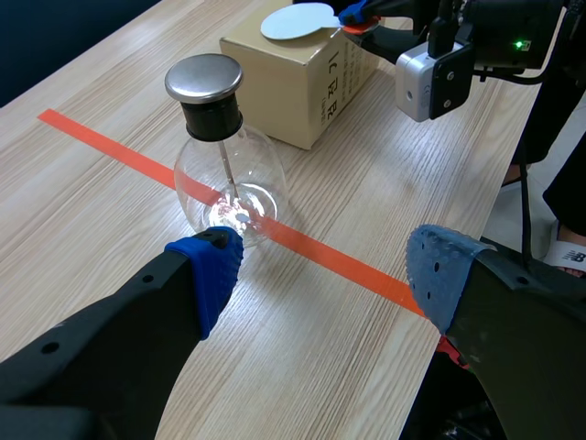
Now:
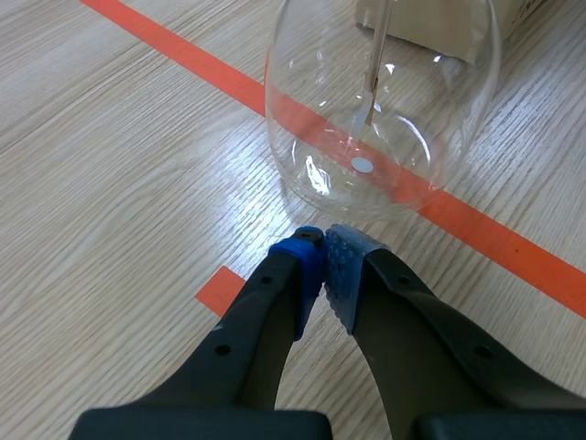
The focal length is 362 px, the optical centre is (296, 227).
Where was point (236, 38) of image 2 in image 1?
[166, 146]
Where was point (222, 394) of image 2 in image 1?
on the gripper
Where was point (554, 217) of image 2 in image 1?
[342, 232]
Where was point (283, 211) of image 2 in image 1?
hidden
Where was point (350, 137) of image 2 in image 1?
[234, 202]
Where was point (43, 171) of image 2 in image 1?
[55, 246]
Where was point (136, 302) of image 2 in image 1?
hidden
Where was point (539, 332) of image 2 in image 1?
[329, 290]
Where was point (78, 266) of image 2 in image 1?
[86, 297]
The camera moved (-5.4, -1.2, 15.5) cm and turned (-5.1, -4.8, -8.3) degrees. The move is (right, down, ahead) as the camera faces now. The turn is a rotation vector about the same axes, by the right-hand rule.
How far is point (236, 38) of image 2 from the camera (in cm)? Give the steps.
Match in image 1: (166, 146)
Lens distortion: small
With the camera's turn undone = (166, 146) rotated by (5.1, 4.8, 8.3) degrees = (212, 98)
Shift in y = 98 - 38 = 60 px
Pixels from centre = 98 - 227 = -129 px
Depth = (focal length * move down - pixels from centre * move ahead) / shift = (362 * (-1.2) - (-129) * 15.5) / 60 = (-434.4 - (-1999.5)) / 60 = 1565.1 / 60 = 26.1 cm
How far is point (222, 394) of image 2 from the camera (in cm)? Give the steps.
Match in image 1: it moves with the camera, so can't triangulate
Estimated depth ~ 5.8 cm
